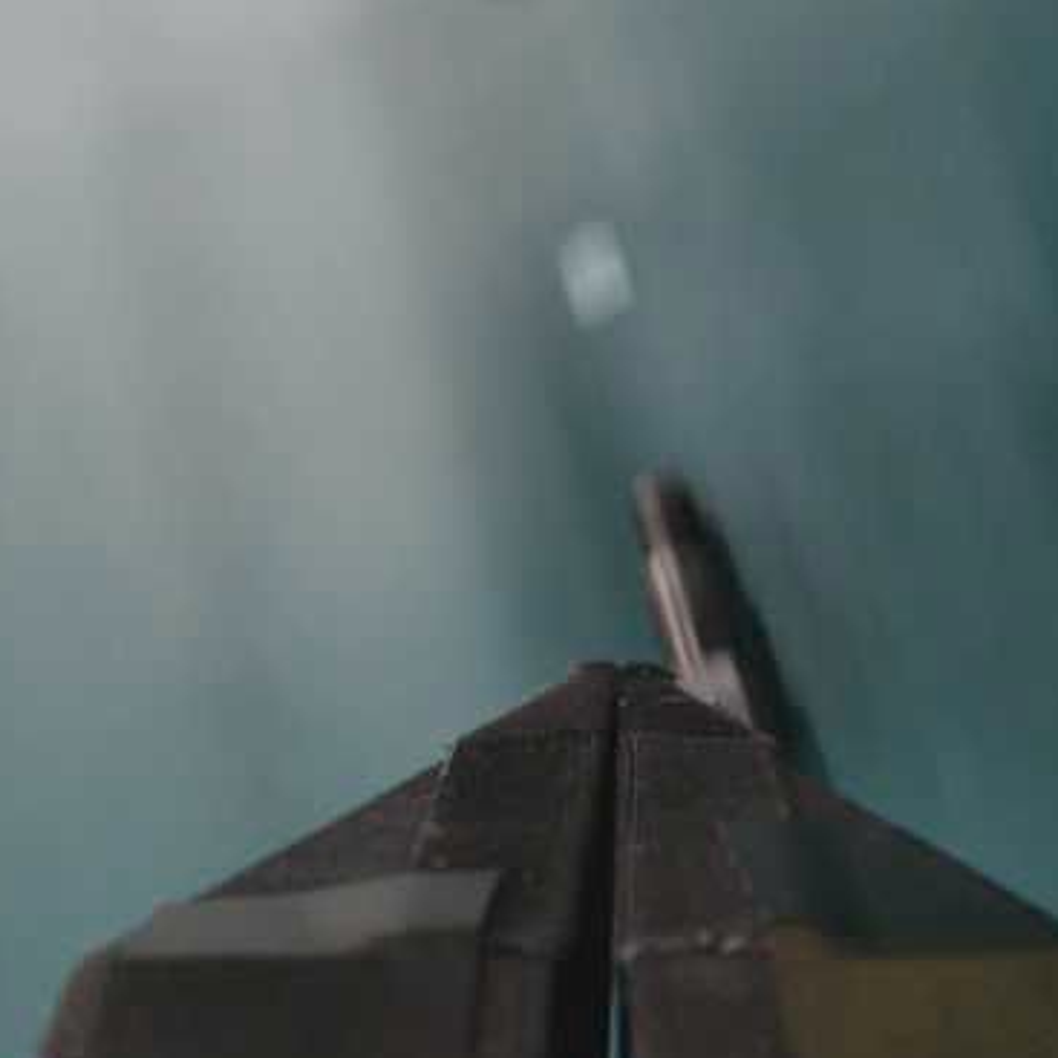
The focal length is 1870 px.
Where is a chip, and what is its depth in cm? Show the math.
Position in the image: (595, 269)
Edges: (560, 286), (628, 261)
Span in pixels = √((628 − 560)² + (286 − 261)²) = 72 px
Physical span ≈ 1.4 cm
Distance = focal length × physical span / span in pixels = 1870 × 1.4 / 72 = 36.4 cm
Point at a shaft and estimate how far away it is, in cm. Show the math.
Position in the image: (690, 589)
Edges: (665, 647), (755, 608)
Span in pixels = √((755 − 665)² + (647 − 608)²) = 98 px
Physical span ≈ 1.7 cm
Distance = focal length × physical span / span in pixels = 1870 × 1.7 / 98 = 32.4 cm
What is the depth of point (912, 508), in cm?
32.4
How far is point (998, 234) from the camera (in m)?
0.338
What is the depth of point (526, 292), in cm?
35.6
